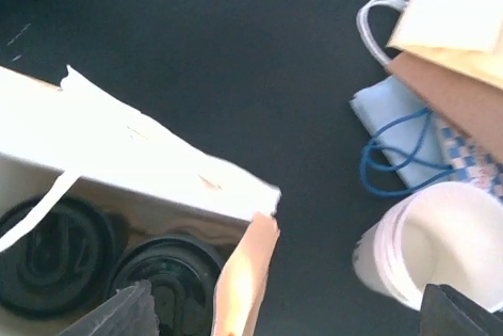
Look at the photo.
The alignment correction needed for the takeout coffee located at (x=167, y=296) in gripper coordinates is 7.6 cm to the left and 12.4 cm down.
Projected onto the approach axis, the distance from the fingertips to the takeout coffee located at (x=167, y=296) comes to 13.1 cm.
